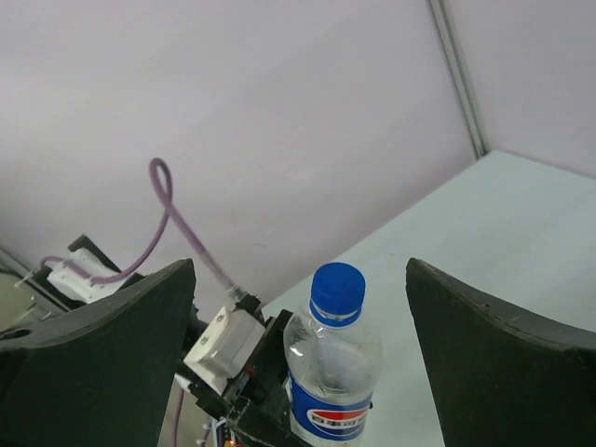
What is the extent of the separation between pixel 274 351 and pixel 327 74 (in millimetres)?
633

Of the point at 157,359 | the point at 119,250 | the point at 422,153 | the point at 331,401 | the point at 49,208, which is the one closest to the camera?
the point at 157,359

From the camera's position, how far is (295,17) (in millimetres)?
714

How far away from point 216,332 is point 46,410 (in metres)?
0.201

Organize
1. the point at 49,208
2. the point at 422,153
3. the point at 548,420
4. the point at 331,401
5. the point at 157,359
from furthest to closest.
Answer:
the point at 422,153
the point at 49,208
the point at 331,401
the point at 157,359
the point at 548,420

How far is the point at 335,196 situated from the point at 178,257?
0.403 metres

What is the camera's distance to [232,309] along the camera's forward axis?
0.277 metres

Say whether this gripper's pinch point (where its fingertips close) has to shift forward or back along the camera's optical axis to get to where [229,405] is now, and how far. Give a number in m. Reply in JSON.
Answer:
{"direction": "forward", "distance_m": 0.135}

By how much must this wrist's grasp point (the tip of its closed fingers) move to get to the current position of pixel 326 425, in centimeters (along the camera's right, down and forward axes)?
(2.0, 13.7, 12.9)

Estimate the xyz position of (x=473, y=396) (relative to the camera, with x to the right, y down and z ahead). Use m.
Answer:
(0.044, 0.043, 0.092)

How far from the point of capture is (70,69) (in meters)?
0.643

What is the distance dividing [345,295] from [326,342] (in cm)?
4.8

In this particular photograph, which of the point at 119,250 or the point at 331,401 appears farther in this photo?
the point at 119,250

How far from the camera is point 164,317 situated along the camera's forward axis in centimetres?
11.8

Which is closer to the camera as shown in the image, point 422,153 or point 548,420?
point 548,420

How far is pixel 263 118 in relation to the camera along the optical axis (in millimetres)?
777

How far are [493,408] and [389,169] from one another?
87.0 cm

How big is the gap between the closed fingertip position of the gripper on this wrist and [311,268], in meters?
0.824

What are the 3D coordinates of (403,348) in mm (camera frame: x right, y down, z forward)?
(173, 209, 618)

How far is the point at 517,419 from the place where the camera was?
74mm

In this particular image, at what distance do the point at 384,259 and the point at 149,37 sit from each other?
64.1 cm

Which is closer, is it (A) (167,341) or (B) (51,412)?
(B) (51,412)

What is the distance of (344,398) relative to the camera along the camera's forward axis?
24.9 centimetres

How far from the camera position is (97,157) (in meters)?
0.715

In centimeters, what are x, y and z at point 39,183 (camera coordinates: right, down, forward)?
(-51.3, -8.2, 70.4)

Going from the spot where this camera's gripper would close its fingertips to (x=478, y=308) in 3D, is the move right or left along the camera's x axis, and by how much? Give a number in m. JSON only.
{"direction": "right", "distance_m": 0.046}

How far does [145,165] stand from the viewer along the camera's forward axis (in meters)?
0.747
